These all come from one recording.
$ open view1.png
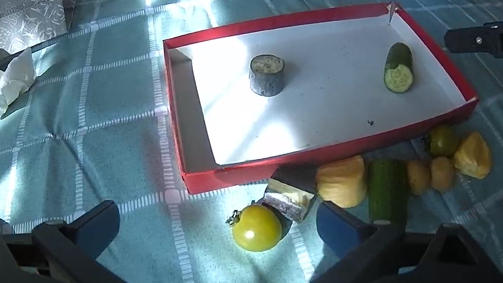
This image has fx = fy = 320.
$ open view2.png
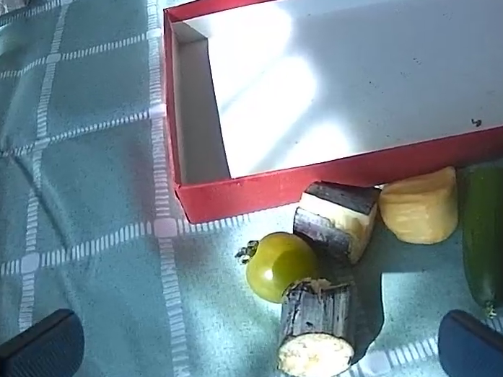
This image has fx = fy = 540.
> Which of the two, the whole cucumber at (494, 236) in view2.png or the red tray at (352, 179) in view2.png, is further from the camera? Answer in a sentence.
The red tray is further.
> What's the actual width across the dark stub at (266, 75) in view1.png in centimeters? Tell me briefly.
Looks like 3.5 centimetres.
